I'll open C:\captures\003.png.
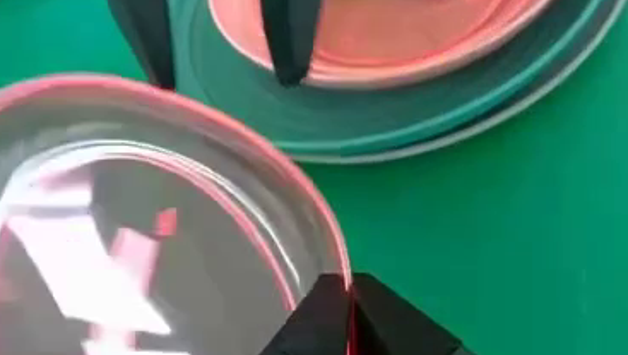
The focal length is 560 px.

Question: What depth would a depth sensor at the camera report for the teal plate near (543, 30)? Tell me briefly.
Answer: Around 9.9 in.

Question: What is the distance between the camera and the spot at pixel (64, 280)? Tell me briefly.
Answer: Roughly 6.0 in.

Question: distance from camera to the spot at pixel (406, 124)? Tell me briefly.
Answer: The spot at pixel (406, 124) sits about 9.7 in away.

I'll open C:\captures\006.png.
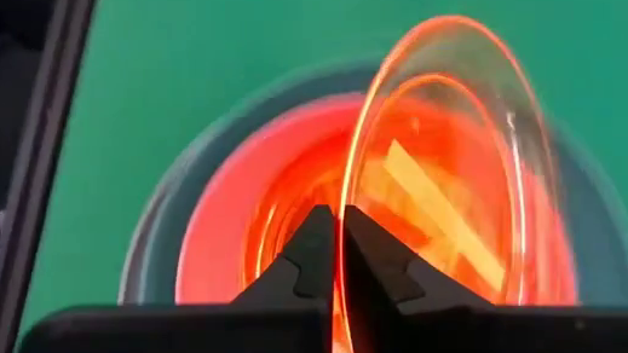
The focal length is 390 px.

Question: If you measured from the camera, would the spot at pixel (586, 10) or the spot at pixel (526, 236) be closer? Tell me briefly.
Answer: The spot at pixel (526, 236) is nearer.

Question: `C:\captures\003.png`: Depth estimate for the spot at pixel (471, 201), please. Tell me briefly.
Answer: 9.6 in.

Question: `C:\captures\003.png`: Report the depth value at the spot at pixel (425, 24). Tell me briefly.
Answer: Around 11.4 in.

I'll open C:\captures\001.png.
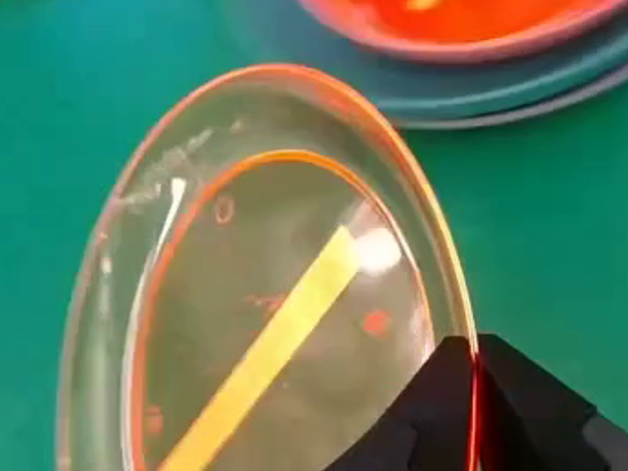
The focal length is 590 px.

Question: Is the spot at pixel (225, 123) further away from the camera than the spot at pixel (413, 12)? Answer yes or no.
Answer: No.

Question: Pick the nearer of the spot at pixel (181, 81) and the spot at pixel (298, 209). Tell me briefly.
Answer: The nearer one is the spot at pixel (298, 209).

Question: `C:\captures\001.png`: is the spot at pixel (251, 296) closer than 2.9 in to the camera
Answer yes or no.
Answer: No.

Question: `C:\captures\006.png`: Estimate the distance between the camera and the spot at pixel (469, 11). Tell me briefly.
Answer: The spot at pixel (469, 11) sits about 10.0 in away.

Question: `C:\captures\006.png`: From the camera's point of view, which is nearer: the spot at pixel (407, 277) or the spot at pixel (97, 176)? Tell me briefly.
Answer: The spot at pixel (407, 277) is in front.

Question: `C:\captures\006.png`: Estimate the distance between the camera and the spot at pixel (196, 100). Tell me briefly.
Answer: I'd say 9.6 in.

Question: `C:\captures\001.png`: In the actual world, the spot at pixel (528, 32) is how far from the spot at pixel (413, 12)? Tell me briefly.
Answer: Approximately 2.9 in.

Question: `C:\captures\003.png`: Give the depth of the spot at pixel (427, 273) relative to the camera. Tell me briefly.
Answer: Somewhere near 9.2 in.

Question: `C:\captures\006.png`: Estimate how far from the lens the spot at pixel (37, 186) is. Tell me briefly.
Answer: Somewhere near 9.4 in.

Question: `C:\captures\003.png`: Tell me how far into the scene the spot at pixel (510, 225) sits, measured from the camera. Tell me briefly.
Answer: Somewhere near 9.2 in.

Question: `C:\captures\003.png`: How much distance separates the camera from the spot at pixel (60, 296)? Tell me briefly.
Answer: Maybe 6.0 in.

